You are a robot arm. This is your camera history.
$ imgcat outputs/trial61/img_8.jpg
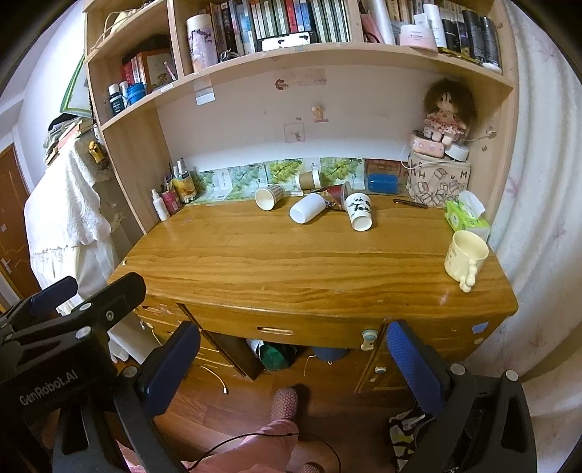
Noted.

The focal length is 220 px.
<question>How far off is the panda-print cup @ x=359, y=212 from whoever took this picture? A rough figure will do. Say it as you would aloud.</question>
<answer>Fifty-two centimetres.</answer>
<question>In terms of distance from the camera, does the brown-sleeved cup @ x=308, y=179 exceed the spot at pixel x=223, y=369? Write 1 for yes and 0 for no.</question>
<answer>0</answer>
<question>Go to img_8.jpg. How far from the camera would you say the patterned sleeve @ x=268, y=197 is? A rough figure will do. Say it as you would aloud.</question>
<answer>Sixty-six centimetres.</answer>
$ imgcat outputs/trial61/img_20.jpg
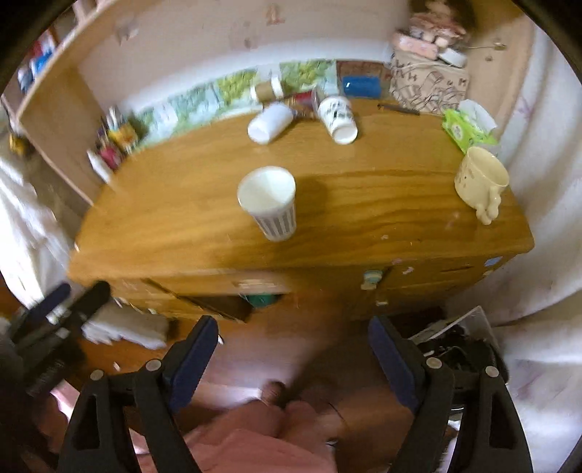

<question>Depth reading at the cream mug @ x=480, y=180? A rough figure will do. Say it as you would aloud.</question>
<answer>Twenty-four centimetres.</answer>
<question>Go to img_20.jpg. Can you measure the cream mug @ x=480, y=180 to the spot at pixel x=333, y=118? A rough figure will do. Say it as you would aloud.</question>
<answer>Twenty-eight centimetres.</answer>
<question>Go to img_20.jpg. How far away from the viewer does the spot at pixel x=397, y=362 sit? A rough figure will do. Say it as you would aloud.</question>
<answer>Eight centimetres.</answer>
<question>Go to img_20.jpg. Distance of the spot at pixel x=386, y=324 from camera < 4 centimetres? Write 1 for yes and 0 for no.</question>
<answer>0</answer>
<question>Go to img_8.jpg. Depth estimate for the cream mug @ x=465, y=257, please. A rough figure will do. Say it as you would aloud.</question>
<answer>Thirty-four centimetres.</answer>
